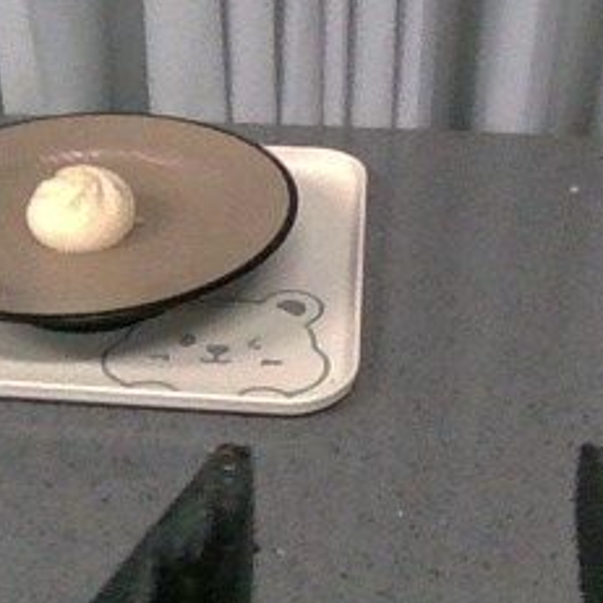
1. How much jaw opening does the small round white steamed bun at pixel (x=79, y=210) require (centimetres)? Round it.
6 centimetres
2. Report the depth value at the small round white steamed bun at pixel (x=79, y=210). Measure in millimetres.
546 millimetres
